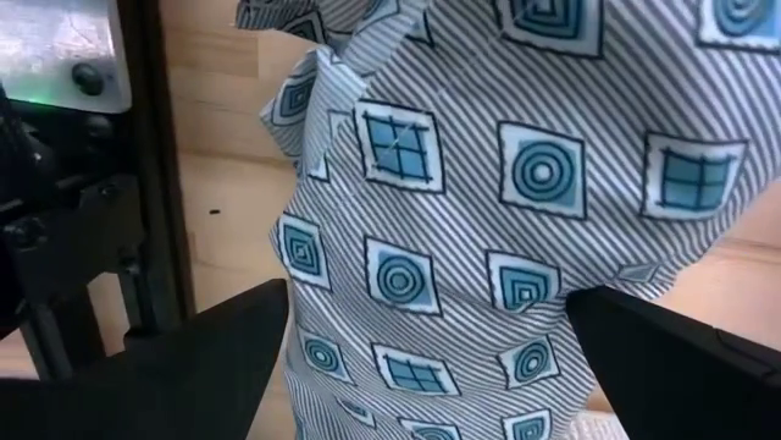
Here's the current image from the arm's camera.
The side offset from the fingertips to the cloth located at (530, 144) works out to 1.6 cm to the right.
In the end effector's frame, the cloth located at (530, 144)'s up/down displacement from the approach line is 4.4 cm up.
